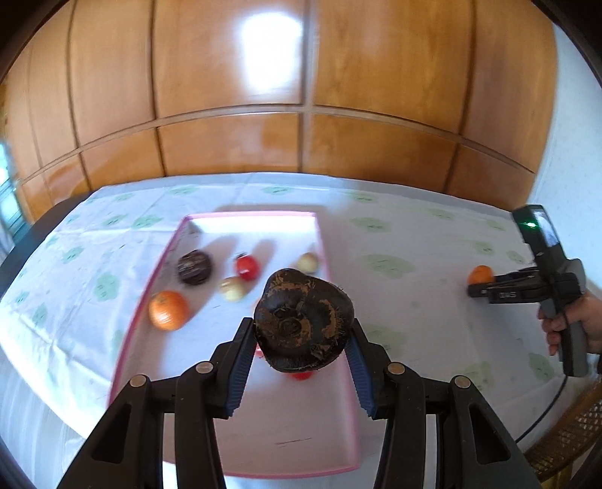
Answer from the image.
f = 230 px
**On a slide of this picture viewed from its reverse side, which way from the orange fruit seen at <168, 306> is the dark fruit seen at <304, 316>, right or left?
A: right
B: left**
B

**Slicing the image top to bottom at a point between the orange fruit seen at <168, 306> and the dark fruit seen at <304, 316>, would the orange fruit seen at <168, 306> be in the right or left half?
A: left
B: right**
A

